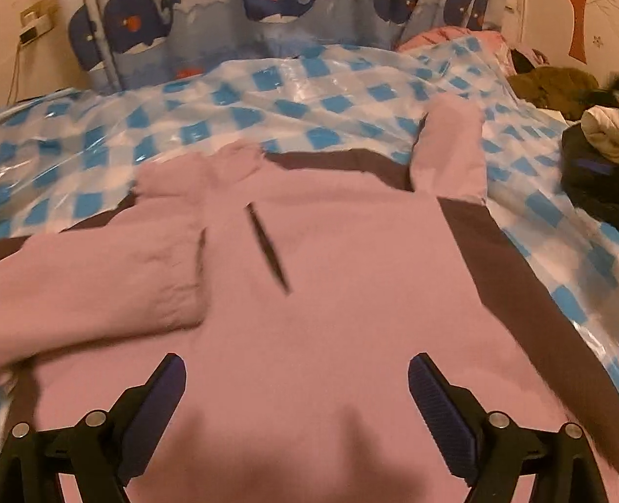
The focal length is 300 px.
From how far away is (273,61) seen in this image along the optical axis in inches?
22.13

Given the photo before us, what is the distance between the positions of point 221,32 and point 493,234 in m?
0.884

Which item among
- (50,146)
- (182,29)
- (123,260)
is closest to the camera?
(123,260)

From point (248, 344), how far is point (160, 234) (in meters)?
0.149

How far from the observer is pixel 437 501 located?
0.126 meters

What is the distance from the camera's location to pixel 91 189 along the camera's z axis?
433 mm

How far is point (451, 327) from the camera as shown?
222mm

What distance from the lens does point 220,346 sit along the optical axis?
0.223m

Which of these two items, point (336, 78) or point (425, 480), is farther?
point (336, 78)

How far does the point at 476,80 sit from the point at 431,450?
0.975 meters

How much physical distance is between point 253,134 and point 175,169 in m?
0.180

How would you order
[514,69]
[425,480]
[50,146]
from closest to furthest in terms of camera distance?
[425,480] → [50,146] → [514,69]

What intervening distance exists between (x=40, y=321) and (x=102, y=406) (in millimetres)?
98

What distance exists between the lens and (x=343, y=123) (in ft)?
1.695

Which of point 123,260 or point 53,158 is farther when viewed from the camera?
point 53,158

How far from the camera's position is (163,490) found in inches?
5.48

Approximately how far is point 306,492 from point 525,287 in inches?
10.03

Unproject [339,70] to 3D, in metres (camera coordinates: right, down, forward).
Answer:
(0.070, -0.403, 0.583)

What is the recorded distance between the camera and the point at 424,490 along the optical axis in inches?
5.30

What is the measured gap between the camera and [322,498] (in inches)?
5.48

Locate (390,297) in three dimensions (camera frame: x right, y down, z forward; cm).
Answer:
(6.5, 3.6, 23.3)

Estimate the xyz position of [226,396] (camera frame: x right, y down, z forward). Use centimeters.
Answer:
(-5.9, 10.3, 19.3)

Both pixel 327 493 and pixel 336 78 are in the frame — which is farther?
pixel 336 78
